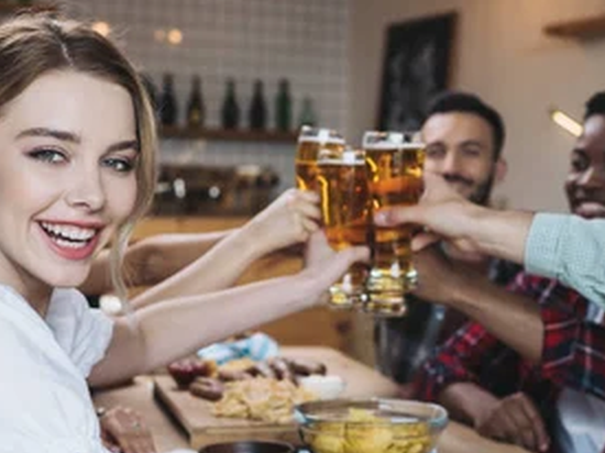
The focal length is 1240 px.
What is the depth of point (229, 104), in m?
6.996
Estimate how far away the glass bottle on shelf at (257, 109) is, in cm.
710.5
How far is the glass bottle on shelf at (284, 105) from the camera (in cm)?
714.5
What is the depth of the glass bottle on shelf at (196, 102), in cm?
695.7
